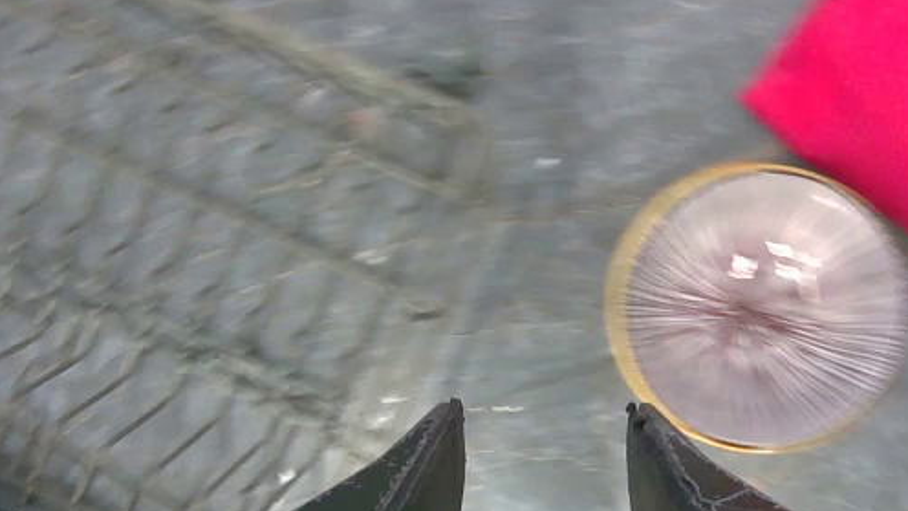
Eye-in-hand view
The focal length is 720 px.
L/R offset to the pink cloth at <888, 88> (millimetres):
right 161
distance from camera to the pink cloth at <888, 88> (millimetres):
334
